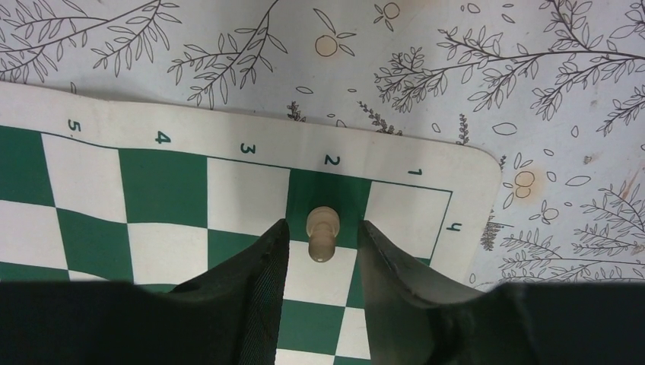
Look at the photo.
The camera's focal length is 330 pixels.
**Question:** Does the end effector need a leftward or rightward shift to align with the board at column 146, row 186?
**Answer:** left

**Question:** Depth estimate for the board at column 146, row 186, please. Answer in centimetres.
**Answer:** 15

